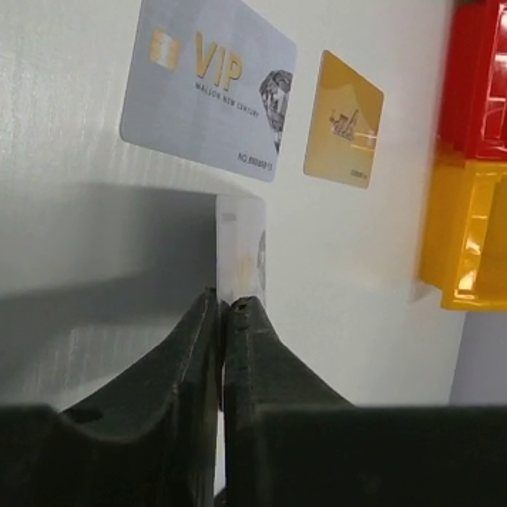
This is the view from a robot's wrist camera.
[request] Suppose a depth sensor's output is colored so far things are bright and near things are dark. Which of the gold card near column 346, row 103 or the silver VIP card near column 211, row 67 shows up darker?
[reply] The silver VIP card
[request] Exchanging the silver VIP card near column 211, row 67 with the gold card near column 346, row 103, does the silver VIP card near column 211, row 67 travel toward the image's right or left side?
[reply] Right
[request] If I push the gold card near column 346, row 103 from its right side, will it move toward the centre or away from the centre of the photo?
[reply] Toward the centre
